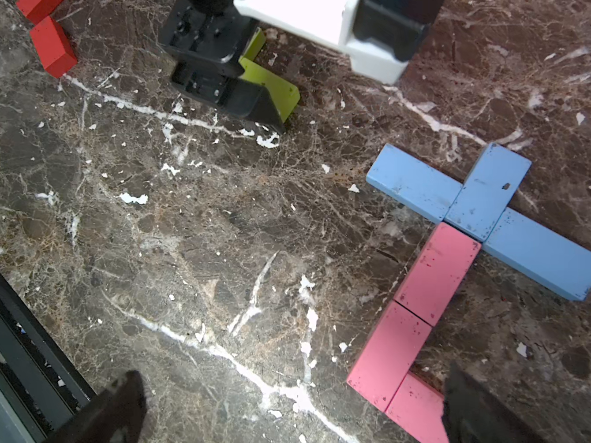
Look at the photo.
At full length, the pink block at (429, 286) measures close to 6.0 centimetres.
